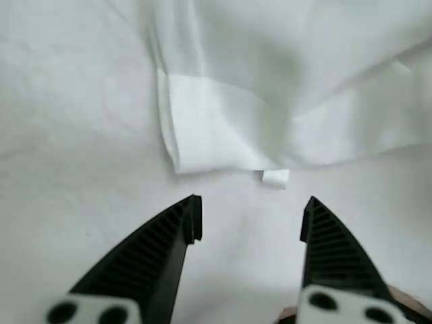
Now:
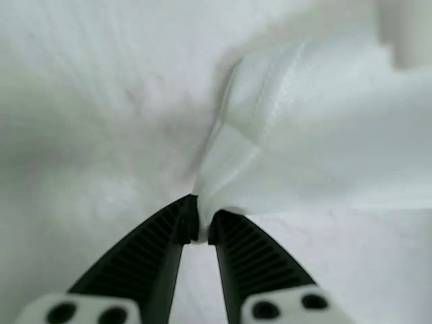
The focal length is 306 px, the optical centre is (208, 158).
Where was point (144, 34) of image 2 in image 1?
out of view
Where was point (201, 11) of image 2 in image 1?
out of view
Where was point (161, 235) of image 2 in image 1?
on the gripper
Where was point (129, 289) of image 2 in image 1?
on the gripper
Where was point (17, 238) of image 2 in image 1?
out of view
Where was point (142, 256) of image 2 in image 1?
on the gripper
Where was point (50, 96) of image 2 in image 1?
out of view
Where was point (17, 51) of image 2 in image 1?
out of view
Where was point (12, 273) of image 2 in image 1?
out of view
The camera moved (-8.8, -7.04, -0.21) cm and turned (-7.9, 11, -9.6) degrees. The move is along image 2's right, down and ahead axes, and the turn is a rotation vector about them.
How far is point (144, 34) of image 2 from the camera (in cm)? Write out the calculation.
Match in image 1: out of view, so can't triangulate
Depth ≈ 10.1 cm
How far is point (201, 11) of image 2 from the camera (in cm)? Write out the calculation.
Match in image 1: out of view, so can't triangulate
Depth ≈ 9.9 cm
